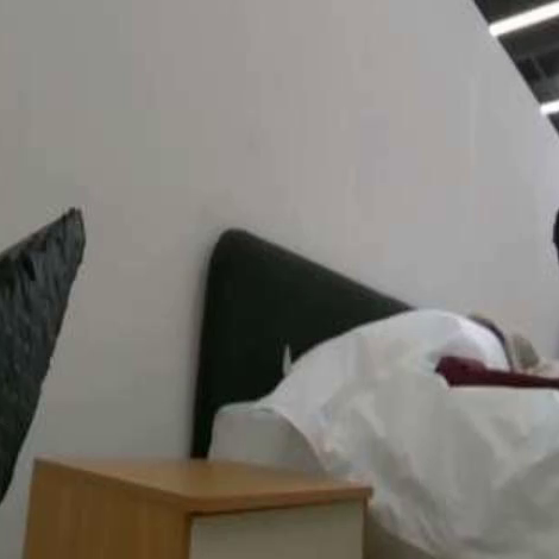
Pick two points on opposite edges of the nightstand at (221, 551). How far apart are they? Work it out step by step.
True size ≈ 47.9 cm
Endpoints: (23, 550), (362, 553)
Apparent size = sqrt((362 - 23)^2 + (553 - 550)^2) = 339 px
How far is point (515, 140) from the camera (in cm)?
300.4
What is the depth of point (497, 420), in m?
0.912
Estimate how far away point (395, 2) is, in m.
2.126
